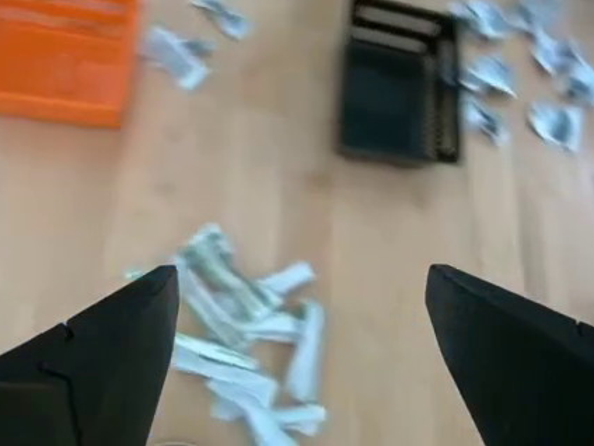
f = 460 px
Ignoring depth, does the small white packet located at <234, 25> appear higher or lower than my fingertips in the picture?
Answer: higher
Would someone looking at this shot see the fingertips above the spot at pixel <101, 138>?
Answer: no
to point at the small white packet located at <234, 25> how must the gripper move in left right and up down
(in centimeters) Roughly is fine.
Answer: 4 centimeters to the left, 7 centimeters up
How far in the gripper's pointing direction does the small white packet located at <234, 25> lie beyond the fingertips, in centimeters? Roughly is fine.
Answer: 38 centimeters
